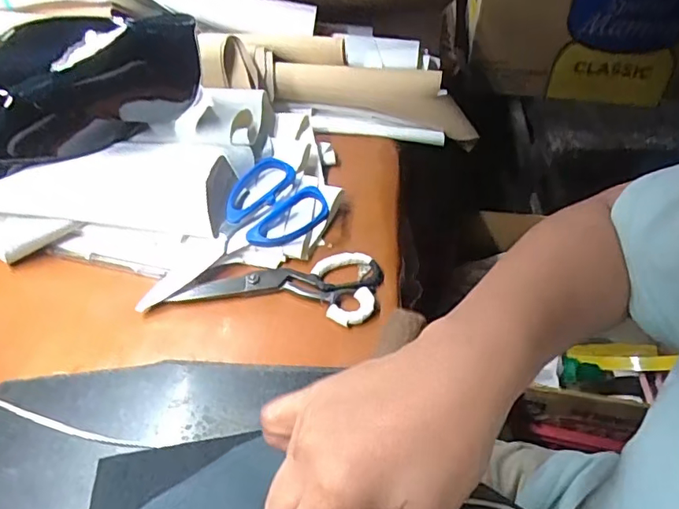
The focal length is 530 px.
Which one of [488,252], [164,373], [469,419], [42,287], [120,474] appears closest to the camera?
[469,419]

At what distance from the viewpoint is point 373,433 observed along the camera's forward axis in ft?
0.737

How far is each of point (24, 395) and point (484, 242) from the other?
70.6 centimetres

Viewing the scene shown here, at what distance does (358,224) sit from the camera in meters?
0.501

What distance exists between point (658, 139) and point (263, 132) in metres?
0.883

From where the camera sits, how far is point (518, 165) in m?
1.217

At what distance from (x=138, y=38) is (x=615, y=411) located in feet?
2.245

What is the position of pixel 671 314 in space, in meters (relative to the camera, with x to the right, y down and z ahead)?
(0.188, 0.034, 0.301)

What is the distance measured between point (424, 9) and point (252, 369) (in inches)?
22.96

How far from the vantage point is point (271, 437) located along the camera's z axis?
0.906 ft

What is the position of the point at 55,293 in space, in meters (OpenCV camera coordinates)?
(-0.244, 0.033, 0.457)

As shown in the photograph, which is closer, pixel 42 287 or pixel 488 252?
pixel 42 287

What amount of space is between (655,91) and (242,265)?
89.9 centimetres

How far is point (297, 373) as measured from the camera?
1.234 feet

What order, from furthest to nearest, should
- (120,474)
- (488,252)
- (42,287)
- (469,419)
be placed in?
(488,252) > (42,287) > (120,474) > (469,419)

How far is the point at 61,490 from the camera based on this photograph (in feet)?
1.069

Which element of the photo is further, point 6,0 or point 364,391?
point 6,0

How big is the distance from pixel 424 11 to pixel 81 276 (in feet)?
1.877

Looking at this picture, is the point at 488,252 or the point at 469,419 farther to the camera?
the point at 488,252

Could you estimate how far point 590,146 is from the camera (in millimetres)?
1079

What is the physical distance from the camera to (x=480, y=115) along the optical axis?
40.22 inches

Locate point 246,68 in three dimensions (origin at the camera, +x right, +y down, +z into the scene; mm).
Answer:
(-95, -191, 549)

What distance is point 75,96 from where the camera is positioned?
0.431 metres
